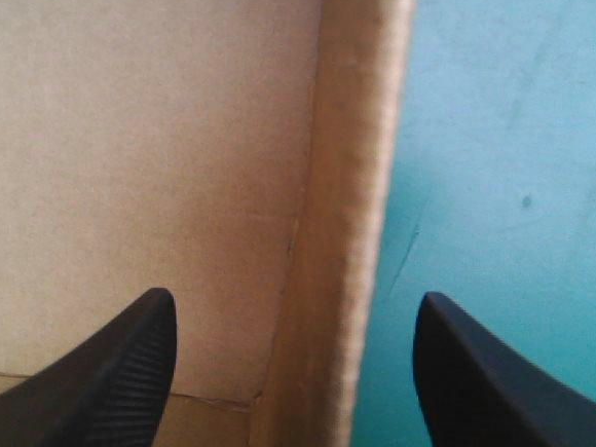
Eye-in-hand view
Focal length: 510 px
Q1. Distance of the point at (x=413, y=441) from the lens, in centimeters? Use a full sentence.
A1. From the viewpoint of this photo, the point at (x=413, y=441) is 19.2 cm away.

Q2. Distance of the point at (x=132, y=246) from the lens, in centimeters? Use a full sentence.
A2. From the viewpoint of this photo, the point at (x=132, y=246) is 17.2 cm away.

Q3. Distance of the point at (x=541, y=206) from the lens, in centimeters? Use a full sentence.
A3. From the viewpoint of this photo, the point at (x=541, y=206) is 16.6 cm away.

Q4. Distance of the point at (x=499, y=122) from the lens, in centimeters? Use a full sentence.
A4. From the viewpoint of this photo, the point at (x=499, y=122) is 15.9 cm away.

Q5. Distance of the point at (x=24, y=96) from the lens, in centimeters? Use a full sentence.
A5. From the viewpoint of this photo, the point at (x=24, y=96) is 15.9 cm away.

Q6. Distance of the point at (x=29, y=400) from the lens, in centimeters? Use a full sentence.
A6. From the viewpoint of this photo, the point at (x=29, y=400) is 7.4 cm away.

